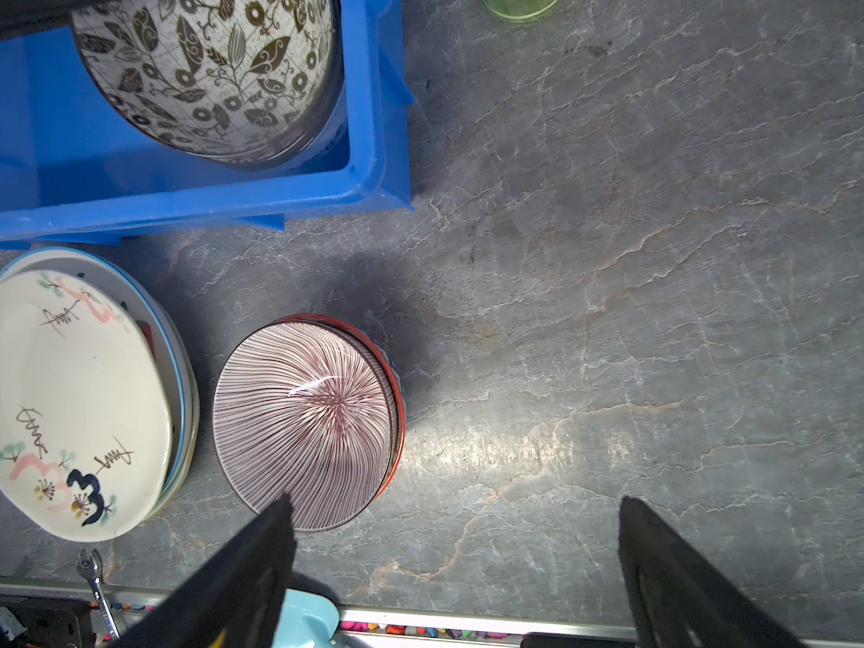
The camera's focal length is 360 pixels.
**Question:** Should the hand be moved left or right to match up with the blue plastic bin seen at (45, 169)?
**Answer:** left

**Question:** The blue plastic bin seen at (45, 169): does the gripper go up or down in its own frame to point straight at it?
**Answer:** up

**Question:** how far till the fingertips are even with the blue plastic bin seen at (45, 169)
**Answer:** about 272 millimeters

